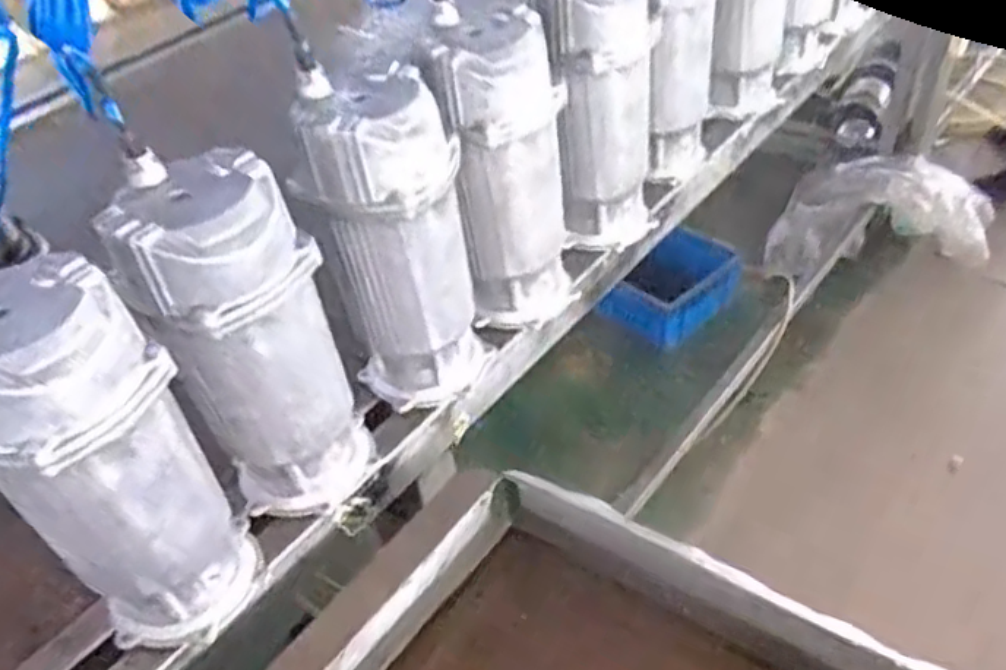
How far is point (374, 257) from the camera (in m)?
0.731
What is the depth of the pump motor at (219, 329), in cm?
70.1
